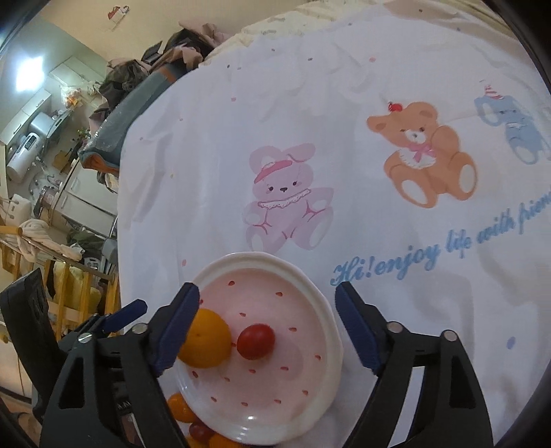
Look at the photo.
farther one between the point at [172, 93] and the point at [383, 352]	The point at [172, 93].
straight-line distance the point at [408, 194] to the point at [383, 352]	14.7 cm.
distance the point at [323, 213] to the point at [335, 203]	1.5 cm.
d(the point at [342, 213], the point at [113, 217])	264.5 cm.
the point at [408, 194] depth (from camera)	15.7 cm.
the point at [323, 213] compared to the point at [113, 217], nearer	The point at [323, 213].
